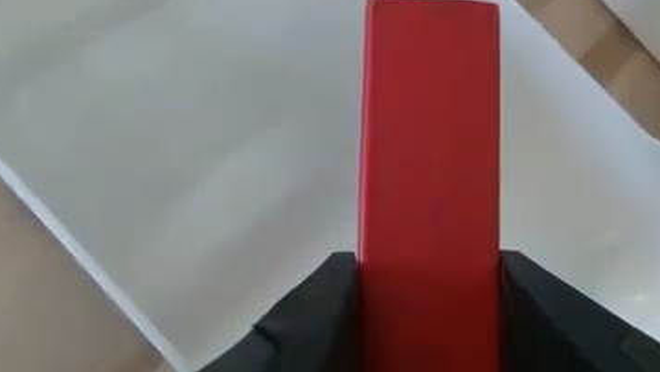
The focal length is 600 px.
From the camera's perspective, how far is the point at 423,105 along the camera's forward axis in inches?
4.01

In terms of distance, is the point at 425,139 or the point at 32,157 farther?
the point at 32,157

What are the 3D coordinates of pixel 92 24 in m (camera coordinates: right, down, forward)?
(-0.071, -0.049, 0.185)

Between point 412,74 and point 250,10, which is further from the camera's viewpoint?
point 250,10

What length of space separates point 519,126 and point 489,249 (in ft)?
0.37

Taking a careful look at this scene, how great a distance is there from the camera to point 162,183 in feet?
0.59

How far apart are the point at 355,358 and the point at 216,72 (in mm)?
127

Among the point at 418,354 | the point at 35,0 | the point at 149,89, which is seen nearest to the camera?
the point at 418,354

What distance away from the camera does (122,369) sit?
16.3cm

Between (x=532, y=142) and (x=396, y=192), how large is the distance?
0.379 feet

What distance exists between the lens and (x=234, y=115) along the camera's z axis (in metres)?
0.19

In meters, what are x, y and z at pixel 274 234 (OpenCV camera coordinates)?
(-0.016, 0.015, 0.184)

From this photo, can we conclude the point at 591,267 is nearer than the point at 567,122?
No

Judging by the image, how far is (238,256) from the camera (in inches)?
7.03

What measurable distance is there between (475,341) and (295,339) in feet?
0.12

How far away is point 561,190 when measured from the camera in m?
0.20

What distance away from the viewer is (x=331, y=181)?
0.641 feet

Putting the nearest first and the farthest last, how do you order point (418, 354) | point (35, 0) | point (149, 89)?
point (418, 354)
point (35, 0)
point (149, 89)

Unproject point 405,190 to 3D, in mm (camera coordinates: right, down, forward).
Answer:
(13, 1, 99)

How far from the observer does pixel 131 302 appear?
168mm

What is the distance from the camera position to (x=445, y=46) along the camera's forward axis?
104 millimetres

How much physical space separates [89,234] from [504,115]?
0.14 meters
